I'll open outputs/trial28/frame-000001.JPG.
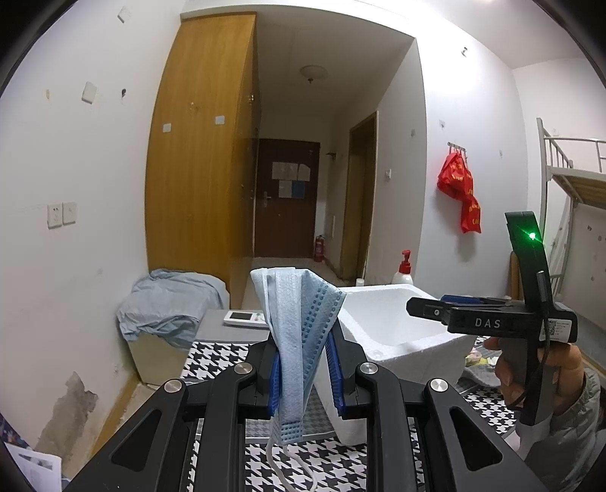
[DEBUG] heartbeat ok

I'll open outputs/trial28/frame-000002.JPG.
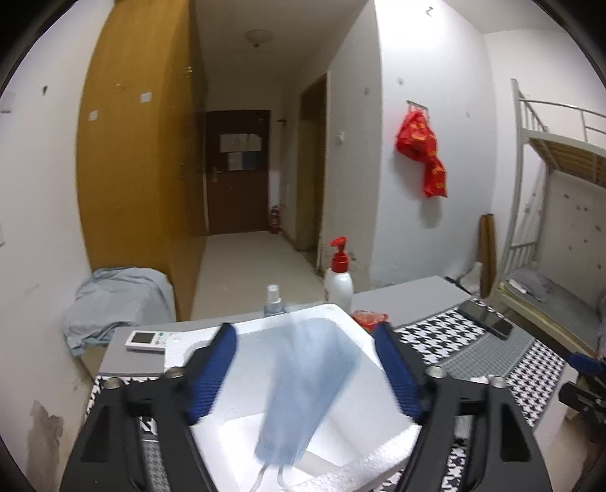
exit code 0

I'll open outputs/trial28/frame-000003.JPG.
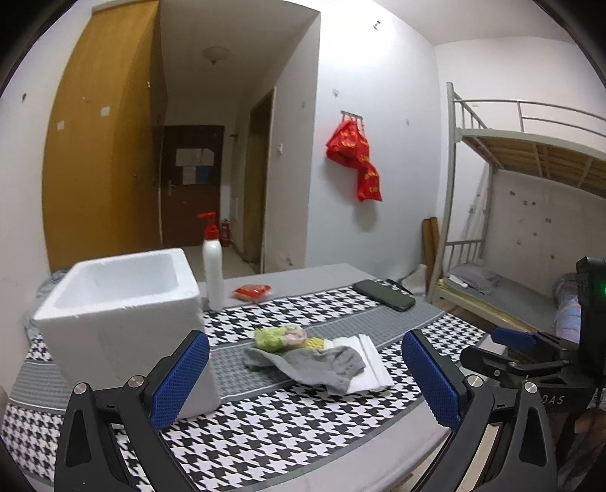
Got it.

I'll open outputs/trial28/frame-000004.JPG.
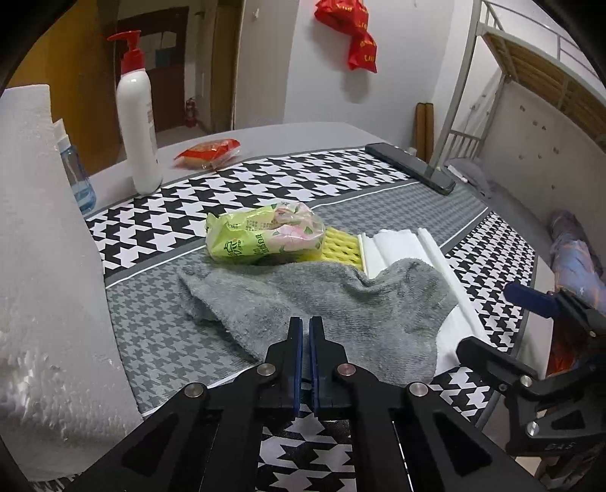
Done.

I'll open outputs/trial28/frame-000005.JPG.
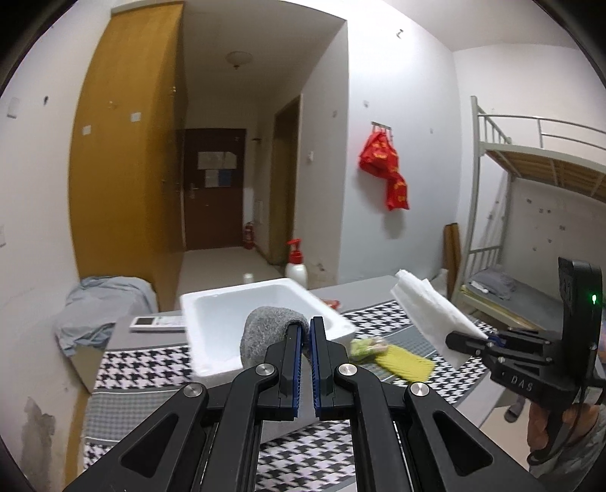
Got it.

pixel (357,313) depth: 60 cm
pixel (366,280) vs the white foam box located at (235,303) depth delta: 47 cm
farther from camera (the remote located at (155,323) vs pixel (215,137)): Pixel (215,137)
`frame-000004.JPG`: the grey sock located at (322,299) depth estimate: 13 cm
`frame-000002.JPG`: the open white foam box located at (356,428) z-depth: 20 cm
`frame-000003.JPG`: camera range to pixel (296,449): 19 cm
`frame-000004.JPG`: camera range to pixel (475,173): 115 cm
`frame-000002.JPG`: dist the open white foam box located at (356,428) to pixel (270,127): 394 cm
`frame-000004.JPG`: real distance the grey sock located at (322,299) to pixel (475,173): 163 cm
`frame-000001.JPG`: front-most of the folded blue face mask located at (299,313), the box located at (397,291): The folded blue face mask
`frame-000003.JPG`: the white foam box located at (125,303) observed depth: 15 cm
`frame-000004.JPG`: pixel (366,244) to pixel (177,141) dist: 304 cm
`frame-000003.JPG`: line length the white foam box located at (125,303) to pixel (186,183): 384 cm
